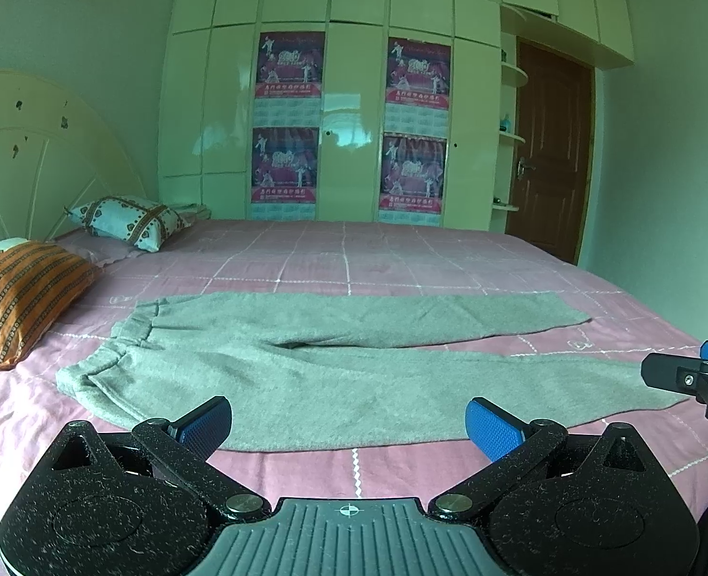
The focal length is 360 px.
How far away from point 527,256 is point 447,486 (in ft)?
3.54

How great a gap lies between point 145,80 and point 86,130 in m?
0.71

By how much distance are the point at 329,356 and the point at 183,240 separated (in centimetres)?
86.0

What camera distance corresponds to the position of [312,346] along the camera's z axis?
50.8 cm

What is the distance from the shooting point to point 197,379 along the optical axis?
0.40 m

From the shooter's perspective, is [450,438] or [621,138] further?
[621,138]

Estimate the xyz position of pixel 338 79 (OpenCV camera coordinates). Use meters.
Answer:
(-0.092, -1.255, 1.875)

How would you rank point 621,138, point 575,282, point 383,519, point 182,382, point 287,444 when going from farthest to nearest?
point 621,138, point 575,282, point 182,382, point 287,444, point 383,519

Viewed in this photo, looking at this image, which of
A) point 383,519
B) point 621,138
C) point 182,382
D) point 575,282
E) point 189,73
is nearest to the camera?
point 383,519

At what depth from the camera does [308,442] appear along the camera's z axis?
316 millimetres

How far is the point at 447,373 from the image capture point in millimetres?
437

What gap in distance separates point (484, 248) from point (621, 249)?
2130mm

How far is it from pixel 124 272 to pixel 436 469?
85.2cm

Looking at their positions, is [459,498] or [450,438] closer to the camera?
[459,498]

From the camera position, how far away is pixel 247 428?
12.79 inches

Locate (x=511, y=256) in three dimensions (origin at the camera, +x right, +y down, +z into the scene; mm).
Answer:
(535, -115, 1127)

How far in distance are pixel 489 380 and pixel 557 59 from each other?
3277 mm

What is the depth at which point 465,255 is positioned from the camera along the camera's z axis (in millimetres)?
1086

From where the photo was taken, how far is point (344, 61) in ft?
6.04

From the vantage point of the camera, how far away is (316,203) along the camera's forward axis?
211.2 cm

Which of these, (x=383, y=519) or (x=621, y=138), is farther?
(x=621, y=138)

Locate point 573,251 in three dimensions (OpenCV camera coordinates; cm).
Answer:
(203.4, -37.3, 284.8)

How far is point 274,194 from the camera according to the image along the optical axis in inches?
81.63
